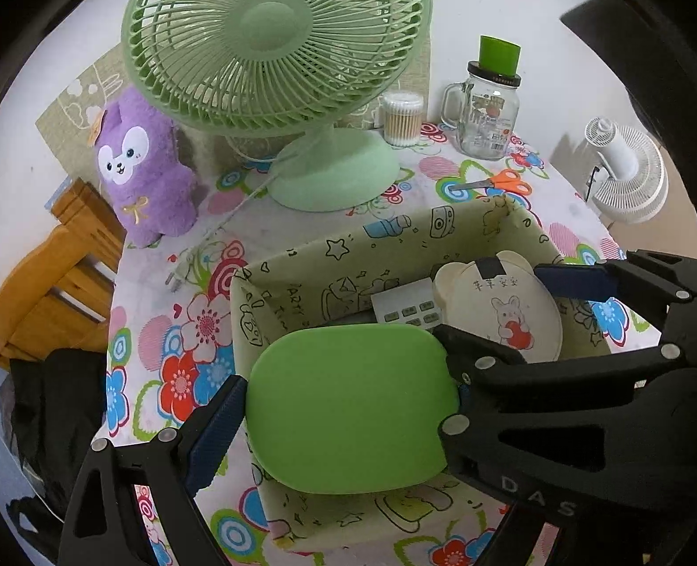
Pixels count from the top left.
Looking at the surface at (384, 382) and the surface at (324, 109), the camera sits closer to the surface at (384, 382).
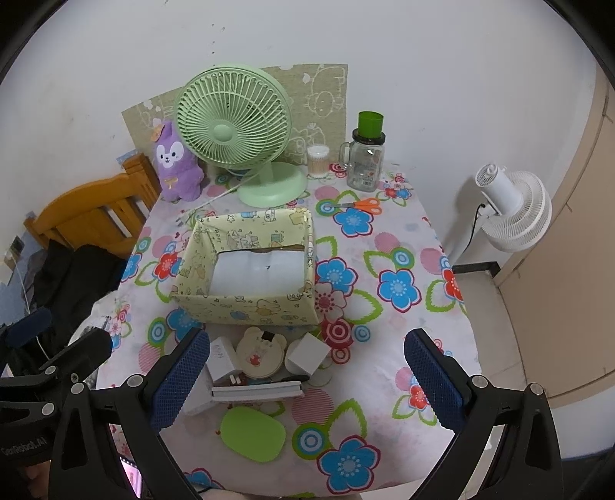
Looking at the surface at (364, 157) and the surface at (320, 184), the camera sits closer to the surface at (364, 157).
